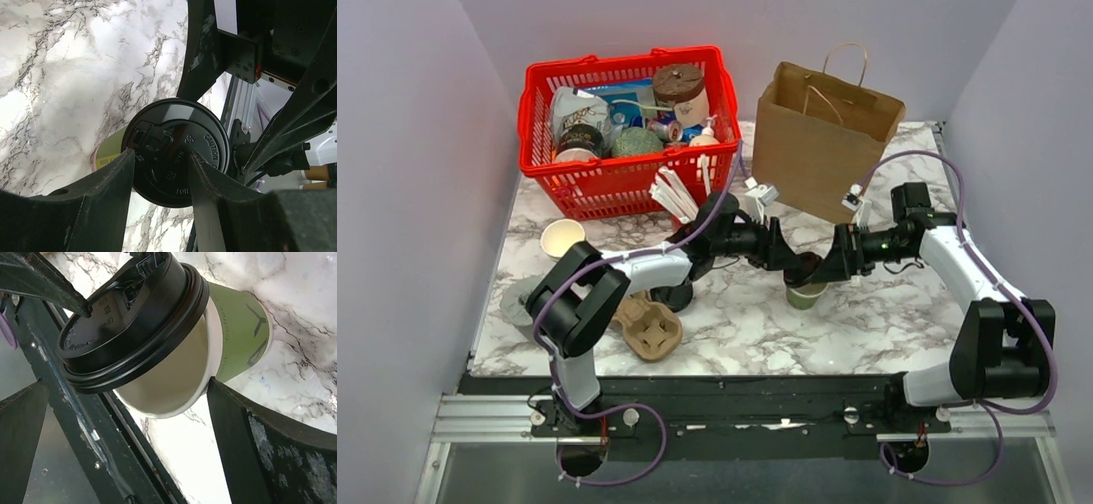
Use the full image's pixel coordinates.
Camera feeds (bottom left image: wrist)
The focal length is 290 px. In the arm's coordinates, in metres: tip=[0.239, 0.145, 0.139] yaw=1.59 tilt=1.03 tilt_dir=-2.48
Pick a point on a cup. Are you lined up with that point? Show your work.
Cup: pixel (237, 332)
Going straight down, the gripper lands at: (146, 384)
Gap right in the picture ≈ 0.030 m
Gap up in the picture ≈ 0.028 m
Picture right, in the arm's axes = (cos(yaw), sin(yaw)) = (cos(1.59), sin(1.59)) = (-0.019, 1.000)
Picture up, in the arm's axes = (-sin(yaw), cos(yaw)) = (-1.000, -0.019)
Move = gap right × picture right + gap up × picture up = 0.030 × (-0.019, 1.000) + 0.028 × (-1.000, -0.019) = (-0.029, 0.029) m
Target = tip + move = (0.239, 0.145) + (-0.029, 0.029) = (0.210, 0.174) m
Distance to move = √((-0.029)² + 0.029²) = 0.041 m
Lined up (within 0.02 m)? 0.041 ≥ 0.02, so no
